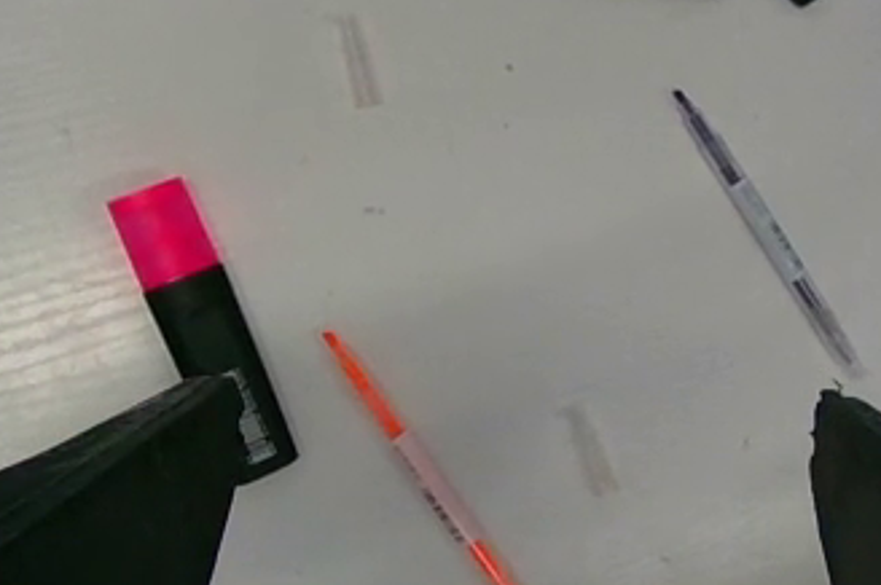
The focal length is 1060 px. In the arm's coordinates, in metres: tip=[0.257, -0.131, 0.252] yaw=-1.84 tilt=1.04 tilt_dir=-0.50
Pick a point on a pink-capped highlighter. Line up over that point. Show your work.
Pink-capped highlighter: pixel (200, 323)
Where the gripper would land: (302, 406)
Offset right in the picture ≈ -0.037 m
Offset up in the picture ≈ 0.027 m
Picture right, in the arm's axes = (cos(yaw), sin(yaw)) = (cos(-1.84), sin(-1.84)) = (-0.266, -0.964)
Picture up, in the arm's axes = (-sin(yaw), cos(yaw)) = (0.964, -0.266)
Move = offset right × picture right + offset up × picture up = -0.037 × (-0.266, -0.964) + 0.027 × (0.964, -0.266) = (0.036, 0.028) m
New position = tip + move = (0.257, -0.131) + (0.036, 0.028) = (0.293, -0.103) m
Distance to move = √(0.036² + 0.028²) = 0.046 m
Lined up to begin with (within 0.02 m)? 0.046 ≥ 0.02, so no
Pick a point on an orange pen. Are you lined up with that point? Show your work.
Orange pen: pixel (433, 484)
Where the gripper would land: (302, 406)
Offset right in the picture ≈ 0.048 m
Offset up in the picture ≈ -0.028 m
Picture right, in the arm's axes = (cos(yaw), sin(yaw)) = (cos(-1.84), sin(-1.84)) = (-0.266, -0.964)
Picture up, in the arm's axes = (-sin(yaw), cos(yaw)) = (0.964, -0.266)
Move = offset right × picture right + offset up × picture up = 0.048 × (-0.266, -0.964) + (-0.028) × (0.964, -0.266) = (-0.040, -0.039) m
New position = tip + move = (0.257, -0.131) + (-0.040, -0.039) = (0.217, -0.170) m
Distance to move = √((-0.040)² + (-0.039)²) = 0.056 m
Lined up (within 0.02 m)? 0.056 ≥ 0.02, so no
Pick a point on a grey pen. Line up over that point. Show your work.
Grey pen: pixel (766, 232)
Where the gripper would land: (302, 406)
Offset right in the picture ≈ 0.187 m
Offset up in the picture ≈ 0.073 m
Picture right, in the arm's axes = (cos(yaw), sin(yaw)) = (cos(-1.84), sin(-1.84)) = (-0.266, -0.964)
Picture up, in the arm's axes = (-sin(yaw), cos(yaw)) = (0.964, -0.266)
Move = offset right × picture right + offset up × picture up = 0.187 × (-0.266, -0.964) + 0.073 × (0.964, -0.266) = (0.021, -0.200) m
New position = tip + move = (0.257, -0.131) + (0.021, -0.200) = (0.278, -0.331) m
Distance to move = √(0.021² + (-0.200)²) = 0.201 m
Lined up to begin with (within 0.02 m)? 0.201 ≥ 0.02, so no
